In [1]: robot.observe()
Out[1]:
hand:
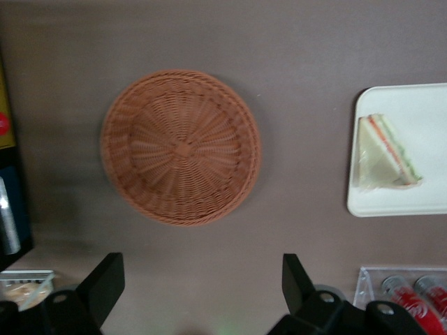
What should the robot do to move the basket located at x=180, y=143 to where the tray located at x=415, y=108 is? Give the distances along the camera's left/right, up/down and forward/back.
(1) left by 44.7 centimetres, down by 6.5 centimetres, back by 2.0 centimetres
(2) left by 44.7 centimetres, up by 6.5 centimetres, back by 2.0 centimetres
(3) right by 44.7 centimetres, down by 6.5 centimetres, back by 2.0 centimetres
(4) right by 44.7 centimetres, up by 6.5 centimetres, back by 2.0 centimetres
4
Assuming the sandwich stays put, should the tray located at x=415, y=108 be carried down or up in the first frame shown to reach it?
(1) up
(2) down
2
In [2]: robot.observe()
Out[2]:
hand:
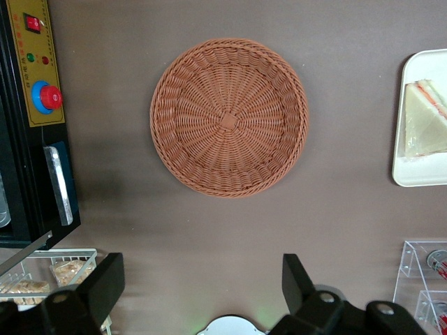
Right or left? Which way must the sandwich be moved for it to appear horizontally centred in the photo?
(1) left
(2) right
1
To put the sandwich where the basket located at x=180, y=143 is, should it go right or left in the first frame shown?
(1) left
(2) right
1
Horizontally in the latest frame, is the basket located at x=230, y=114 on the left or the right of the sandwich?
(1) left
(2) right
1
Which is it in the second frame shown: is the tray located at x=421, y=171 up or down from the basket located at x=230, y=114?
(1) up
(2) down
2
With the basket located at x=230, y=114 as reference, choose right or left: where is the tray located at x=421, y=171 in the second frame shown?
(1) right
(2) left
1
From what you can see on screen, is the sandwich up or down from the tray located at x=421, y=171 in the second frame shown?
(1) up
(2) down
1
